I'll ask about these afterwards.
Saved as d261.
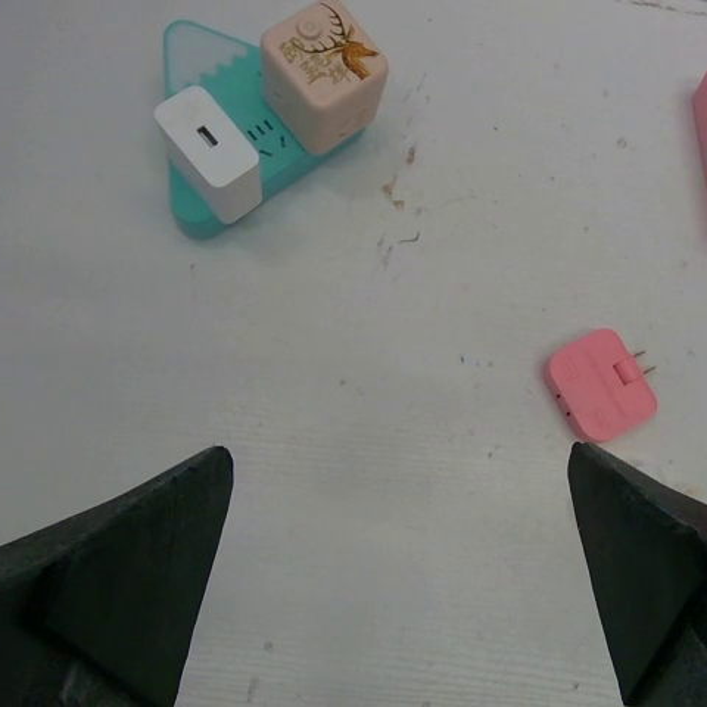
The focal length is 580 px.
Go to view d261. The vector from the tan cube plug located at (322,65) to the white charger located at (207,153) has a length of 81 mm.
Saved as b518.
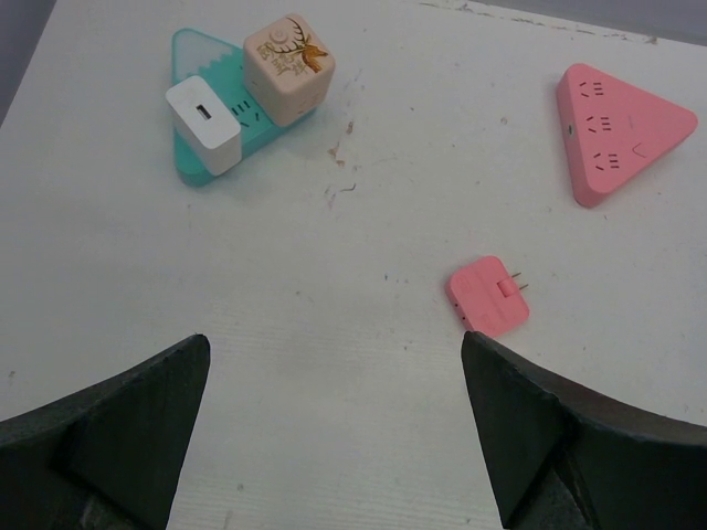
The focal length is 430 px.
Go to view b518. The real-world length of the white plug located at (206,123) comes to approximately 74 mm.
